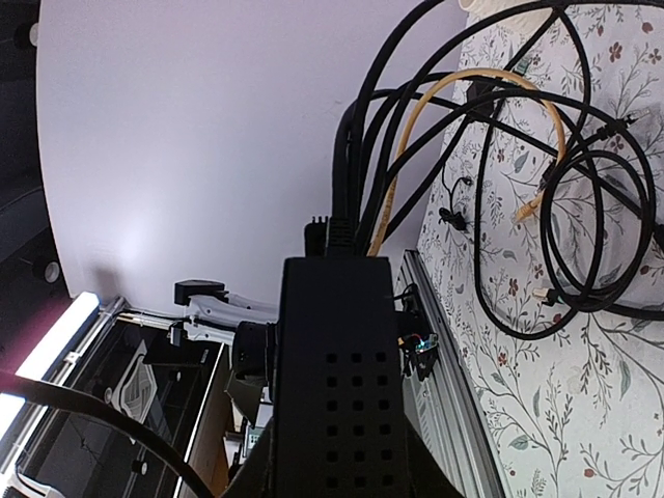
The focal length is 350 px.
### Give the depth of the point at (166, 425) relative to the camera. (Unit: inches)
The camera is 184.8 inches from the point at (166, 425).

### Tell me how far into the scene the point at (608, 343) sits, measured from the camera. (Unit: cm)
Roughly 19.2 centimetres from the viewpoint.

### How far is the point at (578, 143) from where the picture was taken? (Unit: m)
Roughly 0.227 metres.

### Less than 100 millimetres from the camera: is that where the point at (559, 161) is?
no

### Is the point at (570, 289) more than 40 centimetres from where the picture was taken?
no

